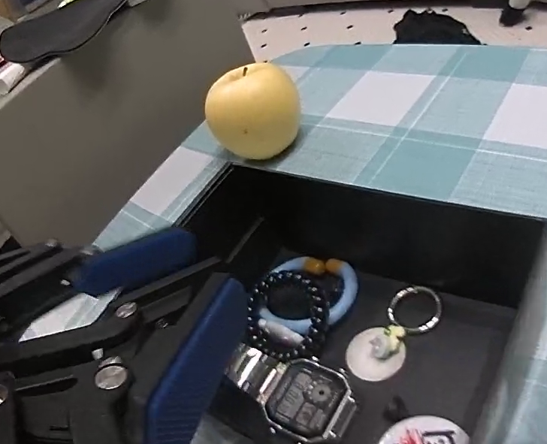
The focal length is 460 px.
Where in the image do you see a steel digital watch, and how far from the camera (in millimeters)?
(302, 395), 206 millimeters

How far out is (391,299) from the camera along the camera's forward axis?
236mm

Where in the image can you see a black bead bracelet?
(288, 303)

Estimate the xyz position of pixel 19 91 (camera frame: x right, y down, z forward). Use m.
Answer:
(-0.242, -0.104, 0.370)

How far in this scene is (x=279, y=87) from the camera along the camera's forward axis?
33.1 centimetres

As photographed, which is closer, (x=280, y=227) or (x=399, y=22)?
(x=280, y=227)

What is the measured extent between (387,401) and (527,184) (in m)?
0.157

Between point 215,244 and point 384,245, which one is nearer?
point 384,245

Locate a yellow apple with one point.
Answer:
(253, 119)

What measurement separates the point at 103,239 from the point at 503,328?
32.3 cm

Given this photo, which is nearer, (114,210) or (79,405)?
(79,405)

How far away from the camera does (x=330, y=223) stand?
23.5 cm

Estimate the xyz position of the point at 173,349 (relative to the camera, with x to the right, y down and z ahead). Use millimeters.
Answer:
(-22, 27, 95)

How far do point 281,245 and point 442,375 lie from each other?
130 millimetres

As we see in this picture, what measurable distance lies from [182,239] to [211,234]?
3.9 cm

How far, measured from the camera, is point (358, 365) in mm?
217

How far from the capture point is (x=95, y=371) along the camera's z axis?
89mm

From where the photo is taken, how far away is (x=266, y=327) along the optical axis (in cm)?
24.1

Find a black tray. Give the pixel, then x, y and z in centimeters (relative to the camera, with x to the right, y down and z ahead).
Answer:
(476,234), at (8.2, 0.7, 17.6)

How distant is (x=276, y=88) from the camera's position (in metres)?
0.330

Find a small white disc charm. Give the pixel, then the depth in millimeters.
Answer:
(368,355), 219 millimeters

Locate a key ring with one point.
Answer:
[415, 306]

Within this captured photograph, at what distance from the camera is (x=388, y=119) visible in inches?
13.72
